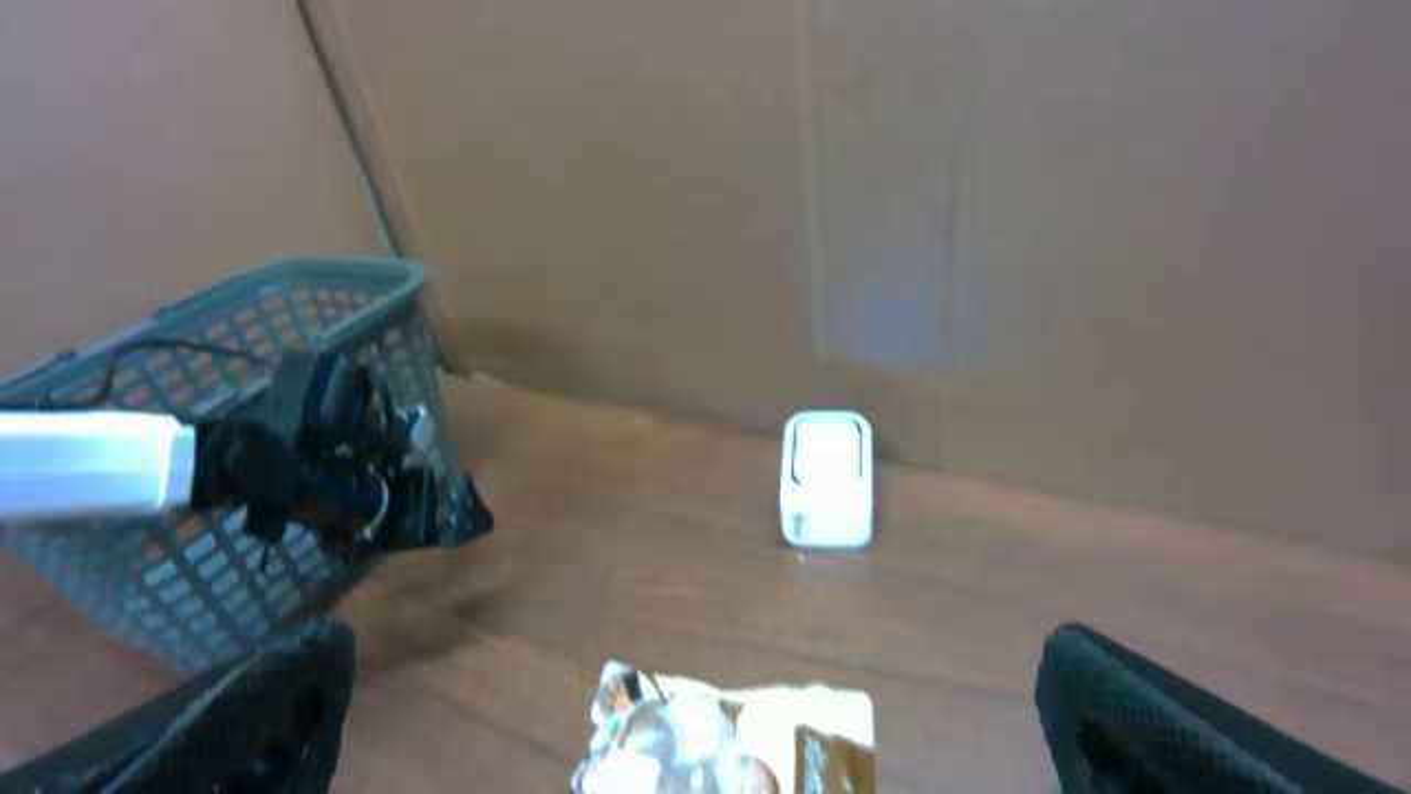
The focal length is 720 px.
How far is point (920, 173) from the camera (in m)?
0.649
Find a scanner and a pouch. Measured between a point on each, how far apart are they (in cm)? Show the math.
Scanner: pixel (827, 479), depth ≈ 72.2 cm
Pouch: pixel (728, 739), depth ≈ 55.2 cm
Gap in the image plane ≈ 21.1 cm
Depth gap = 72.2 - 55.2 = 17.0 cm
Distance = √(gap in the image plane² + depth gap²) = √(21.1² + 17.0²) = 27.1 cm
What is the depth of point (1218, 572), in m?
0.639
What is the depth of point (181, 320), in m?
0.795
